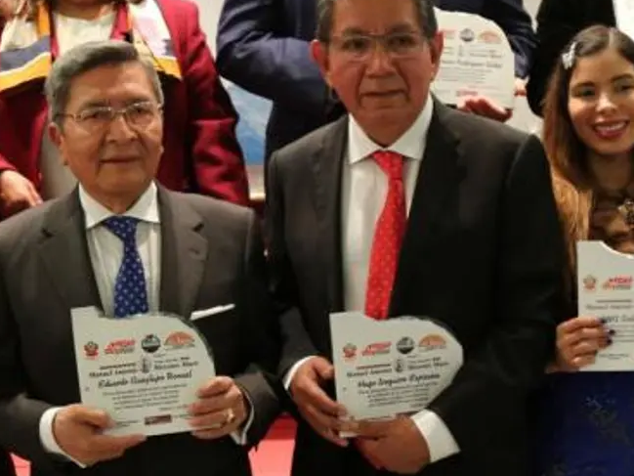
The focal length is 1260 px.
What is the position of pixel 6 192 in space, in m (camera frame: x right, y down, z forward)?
(-0.66, -0.10, 2.67)

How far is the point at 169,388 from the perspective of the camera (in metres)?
2.14

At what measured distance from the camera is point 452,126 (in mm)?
2281

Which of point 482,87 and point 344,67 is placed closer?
point 344,67

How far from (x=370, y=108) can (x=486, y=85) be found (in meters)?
0.53

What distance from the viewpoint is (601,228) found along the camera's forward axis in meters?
2.34

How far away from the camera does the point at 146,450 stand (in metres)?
2.24

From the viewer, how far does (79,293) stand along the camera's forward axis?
2231 mm

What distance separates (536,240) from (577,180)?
7.8 inches

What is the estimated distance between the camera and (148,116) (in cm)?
227

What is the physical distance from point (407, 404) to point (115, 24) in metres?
1.16

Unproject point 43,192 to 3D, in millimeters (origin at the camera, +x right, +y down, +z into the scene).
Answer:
(-618, -104, 2824)

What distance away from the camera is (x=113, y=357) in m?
2.11

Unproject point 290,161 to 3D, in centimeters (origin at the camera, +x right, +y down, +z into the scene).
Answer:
(-5, -14, 233)

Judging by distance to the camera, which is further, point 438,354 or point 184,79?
point 184,79

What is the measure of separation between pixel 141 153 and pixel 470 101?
78cm

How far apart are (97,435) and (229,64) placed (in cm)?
113

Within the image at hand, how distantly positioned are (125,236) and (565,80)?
87 centimetres

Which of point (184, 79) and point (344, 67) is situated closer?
point (344, 67)

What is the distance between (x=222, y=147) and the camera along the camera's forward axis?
9.40ft

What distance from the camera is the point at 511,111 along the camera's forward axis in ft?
9.03
